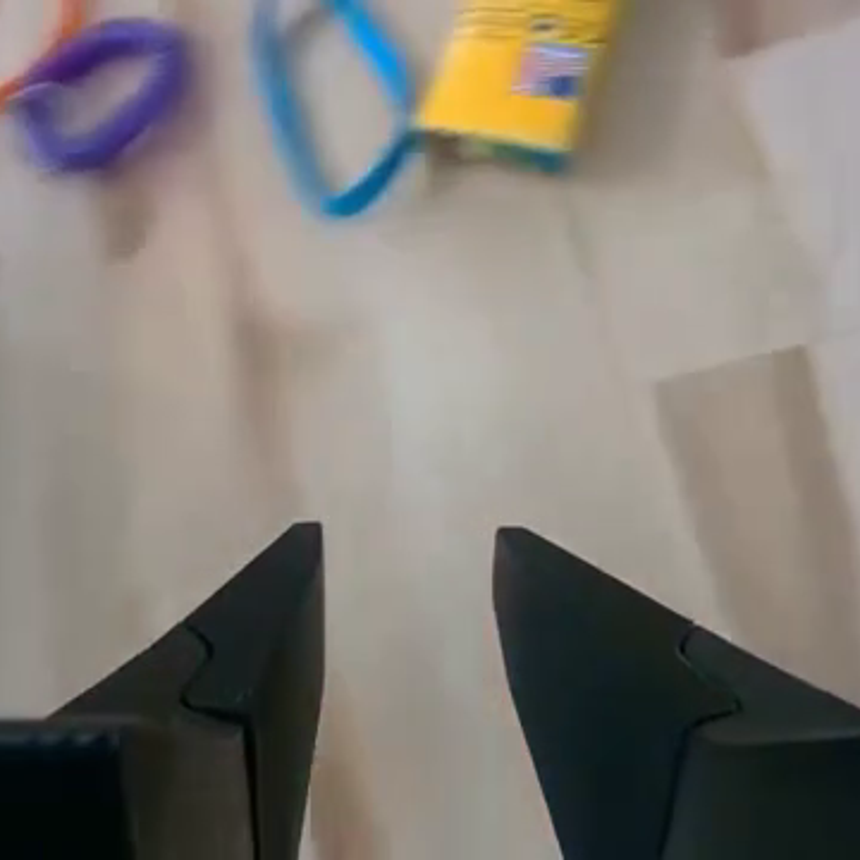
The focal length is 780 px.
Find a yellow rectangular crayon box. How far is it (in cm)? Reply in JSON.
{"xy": [524, 63], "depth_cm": 17.7}
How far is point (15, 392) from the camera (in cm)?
21.6
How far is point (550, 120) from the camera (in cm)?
17.2
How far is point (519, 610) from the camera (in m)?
0.09
